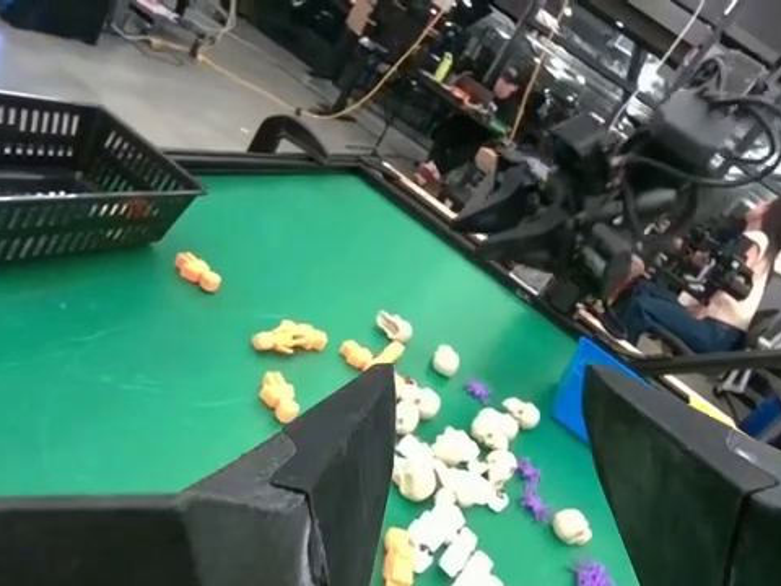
In gripper-forward terms, how far away is the black slotted basket seen at [72, 170] from the tips in mm? Roughly is fine.
305 mm
Is the tool tip left of the black slotted basket seen at [72, 170]? (Y/N)
N
From the gripper's perspective, how far above or below its aim is the black slotted basket seen at [72, 170] in mm? Roughly is fine.
10 mm up
